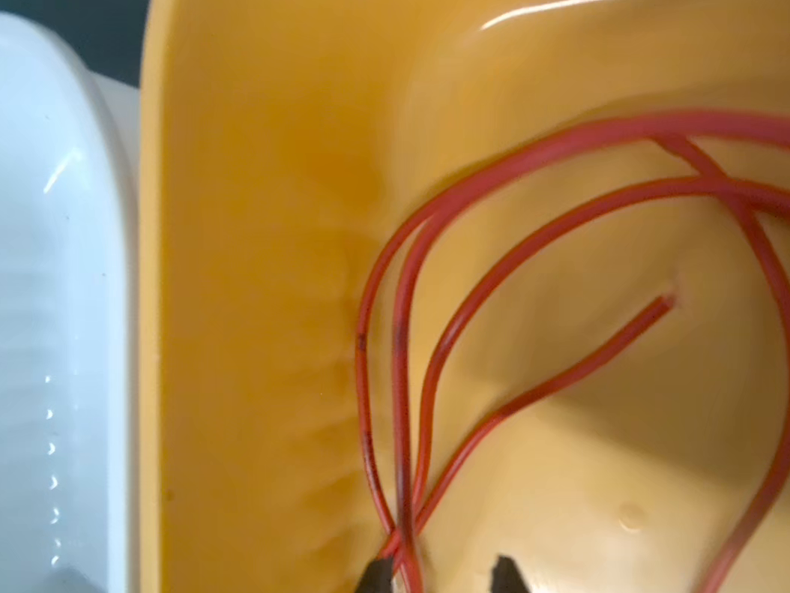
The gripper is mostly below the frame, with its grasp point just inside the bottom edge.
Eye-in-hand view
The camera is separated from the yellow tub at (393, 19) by 10.9cm.
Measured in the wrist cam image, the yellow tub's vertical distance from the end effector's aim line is 8.9cm up.
